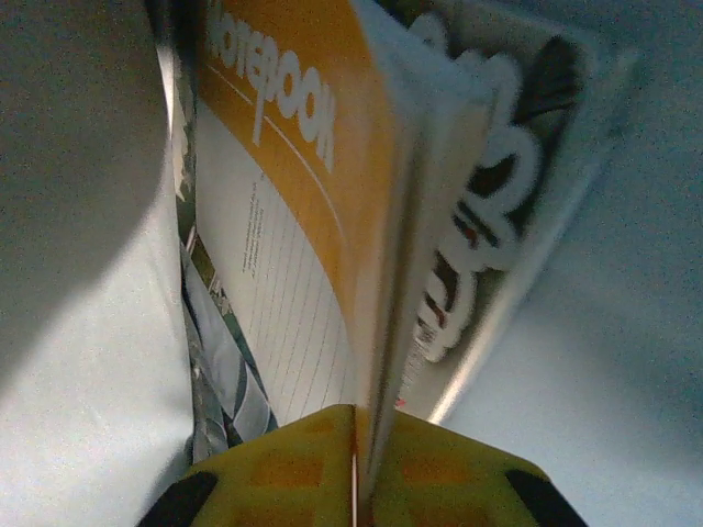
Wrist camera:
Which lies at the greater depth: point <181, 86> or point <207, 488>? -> point <181, 86>
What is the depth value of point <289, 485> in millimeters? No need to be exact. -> 63
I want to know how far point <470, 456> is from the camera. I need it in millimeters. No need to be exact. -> 68
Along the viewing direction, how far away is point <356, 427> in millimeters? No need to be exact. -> 81
